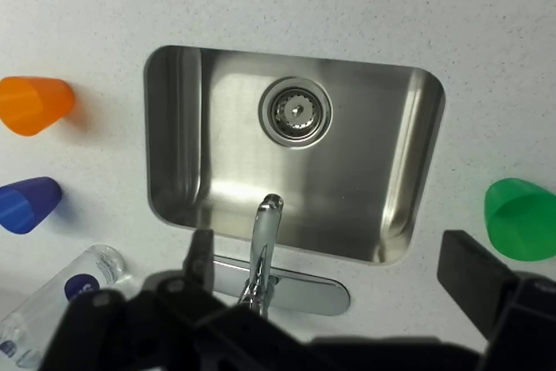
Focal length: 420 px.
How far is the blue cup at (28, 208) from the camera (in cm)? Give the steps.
Physical span ≈ 7.4 cm
Opposite edges: (21, 180), (34, 228)
Span in pixels = √((34 - 21)² + (228 - 180)²) = 50 px
Distance = focal length · physical span / span in pixels = 420 · 7.4 / 50 = 62.2 cm
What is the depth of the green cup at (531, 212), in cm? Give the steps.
Physical span ≈ 8.5 cm
Opposite edges: (531, 182), (531, 261)
Span in pixels = 261 - 182 = 79 px
Distance = focal length · physical span / span in pixels = 420 · 8.5 / 79 = 45.2 cm
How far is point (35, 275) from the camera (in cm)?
77.6
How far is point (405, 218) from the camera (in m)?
0.658
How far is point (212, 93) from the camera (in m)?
0.703
